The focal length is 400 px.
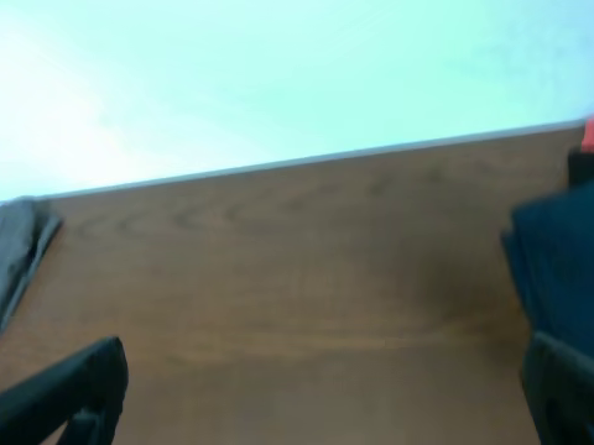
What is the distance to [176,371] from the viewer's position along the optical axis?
514 mm

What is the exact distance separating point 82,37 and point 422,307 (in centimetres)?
57.0

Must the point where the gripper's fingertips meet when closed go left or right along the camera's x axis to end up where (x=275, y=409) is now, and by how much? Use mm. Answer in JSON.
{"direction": "left", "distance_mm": 29}

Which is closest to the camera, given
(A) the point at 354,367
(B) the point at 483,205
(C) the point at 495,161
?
(A) the point at 354,367

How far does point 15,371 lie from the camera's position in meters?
0.572

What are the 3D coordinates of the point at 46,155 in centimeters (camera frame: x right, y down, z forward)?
(-43.7, -11.8, 72.3)

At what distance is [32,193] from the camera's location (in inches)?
31.72

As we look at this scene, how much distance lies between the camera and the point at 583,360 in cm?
7.4

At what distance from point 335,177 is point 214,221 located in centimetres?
21.1

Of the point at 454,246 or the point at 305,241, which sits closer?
the point at 454,246

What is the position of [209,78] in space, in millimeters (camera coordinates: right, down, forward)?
(-125, -208, 585)

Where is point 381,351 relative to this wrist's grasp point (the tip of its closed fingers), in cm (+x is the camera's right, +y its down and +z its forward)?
(9.4, 11.7, 37.0)

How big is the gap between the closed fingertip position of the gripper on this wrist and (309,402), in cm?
39.3

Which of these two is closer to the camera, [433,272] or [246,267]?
[433,272]

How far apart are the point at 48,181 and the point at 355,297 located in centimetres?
62.6

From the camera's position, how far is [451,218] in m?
0.555

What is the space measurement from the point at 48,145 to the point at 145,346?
40.3 cm

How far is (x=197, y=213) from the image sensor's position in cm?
68.4

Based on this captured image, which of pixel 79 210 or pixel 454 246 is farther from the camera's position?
pixel 79 210

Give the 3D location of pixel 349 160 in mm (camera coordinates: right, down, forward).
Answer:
(90, -106, 676)

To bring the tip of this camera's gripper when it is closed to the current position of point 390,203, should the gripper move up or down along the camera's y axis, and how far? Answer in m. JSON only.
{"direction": "up", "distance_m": 0.063}

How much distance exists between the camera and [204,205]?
690 millimetres

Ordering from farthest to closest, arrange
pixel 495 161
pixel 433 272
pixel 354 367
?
pixel 495 161, pixel 433 272, pixel 354 367

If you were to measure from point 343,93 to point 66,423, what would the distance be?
56.6 centimetres

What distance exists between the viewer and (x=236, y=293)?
56.5cm

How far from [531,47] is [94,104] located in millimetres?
637

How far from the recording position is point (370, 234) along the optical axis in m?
0.572
